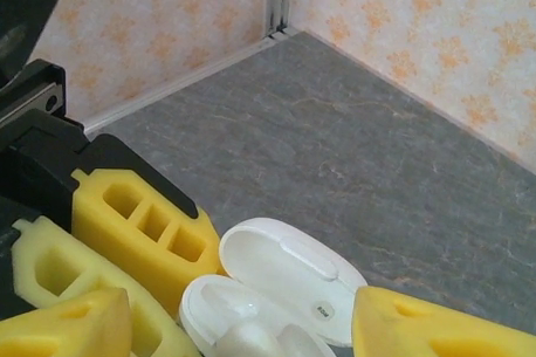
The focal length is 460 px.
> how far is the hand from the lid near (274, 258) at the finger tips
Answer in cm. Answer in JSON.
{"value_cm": 3.4}
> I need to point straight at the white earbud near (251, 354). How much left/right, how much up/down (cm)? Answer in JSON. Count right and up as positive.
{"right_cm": 0.2, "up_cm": -1.5}
